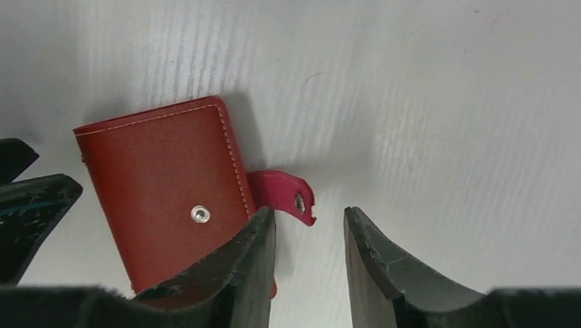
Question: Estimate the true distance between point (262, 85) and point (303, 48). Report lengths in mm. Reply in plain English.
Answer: Just about 26 millimetres.

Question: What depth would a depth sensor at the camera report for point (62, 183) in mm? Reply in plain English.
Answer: 183 millimetres.

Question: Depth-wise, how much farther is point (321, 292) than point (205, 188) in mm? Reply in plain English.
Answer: Point (321, 292) sits 30 millimetres further back.

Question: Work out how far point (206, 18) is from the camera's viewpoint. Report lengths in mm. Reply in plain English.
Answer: The depth is 192 millimetres.

